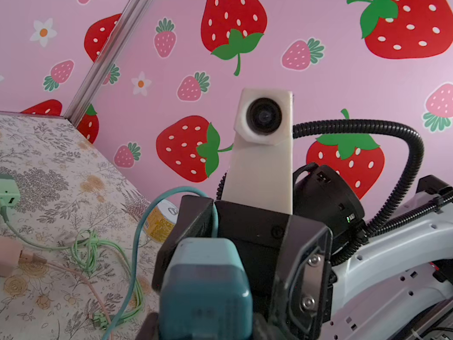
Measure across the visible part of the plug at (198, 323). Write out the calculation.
Physical size ≈ 2.7 cm
Edge pixels: (159, 323), (252, 323)
Size in pixels = 252 − 159 = 93 px
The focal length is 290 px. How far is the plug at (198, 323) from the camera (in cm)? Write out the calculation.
Depth = focal length × physical size ÷ size in pixels = 290 × 2.7 ÷ 93 = 8.4 cm
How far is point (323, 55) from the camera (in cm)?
68.2
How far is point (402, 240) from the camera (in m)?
0.32
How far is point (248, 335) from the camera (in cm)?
8.3
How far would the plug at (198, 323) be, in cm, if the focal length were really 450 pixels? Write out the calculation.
Depth = focal length × physical size ÷ size in pixels = 450 × 2.7 ÷ 93 = 13.1 cm
